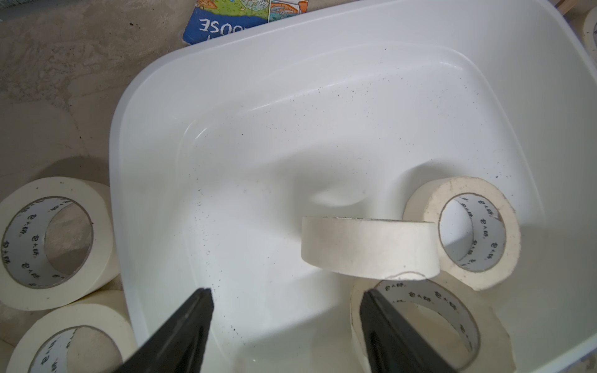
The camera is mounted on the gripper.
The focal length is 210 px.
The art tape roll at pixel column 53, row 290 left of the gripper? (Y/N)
Y.

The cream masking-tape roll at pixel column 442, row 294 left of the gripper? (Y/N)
N.

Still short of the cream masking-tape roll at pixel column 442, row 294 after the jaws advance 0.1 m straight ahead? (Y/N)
N.

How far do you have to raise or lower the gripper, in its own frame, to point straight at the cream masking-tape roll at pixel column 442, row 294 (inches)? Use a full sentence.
For the arm to point straight at the cream masking-tape roll at pixel column 442, row 294, its up/down shift in the gripper frame is 3.5 in down.

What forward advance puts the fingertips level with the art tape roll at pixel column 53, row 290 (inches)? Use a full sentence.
The forward distance from the fingertips along the gripper's pointing direction to the art tape roll at pixel column 53, row 290 is 2.6 in.

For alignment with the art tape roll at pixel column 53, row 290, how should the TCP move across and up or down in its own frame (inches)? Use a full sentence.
The in-plane displacement from the gripper axis to the art tape roll at pixel column 53, row 290 amounts to 8.6 in left and 3.2 in down.

